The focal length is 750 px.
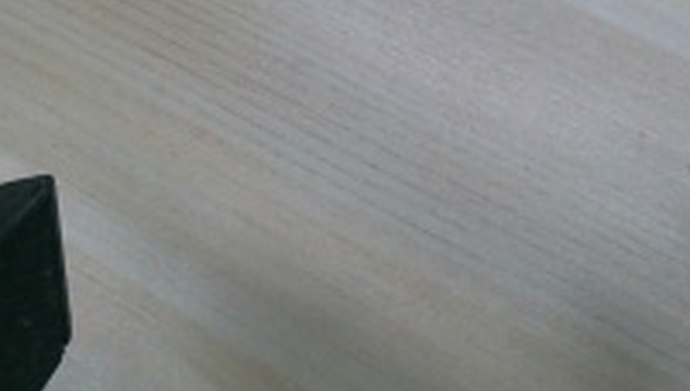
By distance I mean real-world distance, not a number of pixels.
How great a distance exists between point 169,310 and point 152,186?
0.02 m

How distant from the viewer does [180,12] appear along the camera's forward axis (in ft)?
0.44

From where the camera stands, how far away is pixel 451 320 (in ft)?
0.39

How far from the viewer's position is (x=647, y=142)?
12.3 centimetres

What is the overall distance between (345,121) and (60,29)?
0.06 metres

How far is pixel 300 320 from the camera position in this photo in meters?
0.12

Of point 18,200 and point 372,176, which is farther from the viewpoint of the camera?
point 372,176

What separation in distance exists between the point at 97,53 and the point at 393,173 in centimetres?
5.8

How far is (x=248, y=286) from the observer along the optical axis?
0.12 m

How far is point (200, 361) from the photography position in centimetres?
11.9

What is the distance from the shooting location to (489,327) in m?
0.12

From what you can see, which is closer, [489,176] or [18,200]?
[18,200]

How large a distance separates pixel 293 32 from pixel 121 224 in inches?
1.76

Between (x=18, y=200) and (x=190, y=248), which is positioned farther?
(x=190, y=248)

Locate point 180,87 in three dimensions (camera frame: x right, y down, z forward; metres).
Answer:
(-0.029, -0.019, 0.131)

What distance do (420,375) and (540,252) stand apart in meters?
0.03

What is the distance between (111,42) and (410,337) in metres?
0.07

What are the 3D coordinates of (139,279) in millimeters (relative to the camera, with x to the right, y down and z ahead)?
(-34, 14, 123)

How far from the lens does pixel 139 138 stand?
0.424 feet

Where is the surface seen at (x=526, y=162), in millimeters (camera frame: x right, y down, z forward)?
(30, -5, 123)

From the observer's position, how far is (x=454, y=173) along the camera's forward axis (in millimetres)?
124
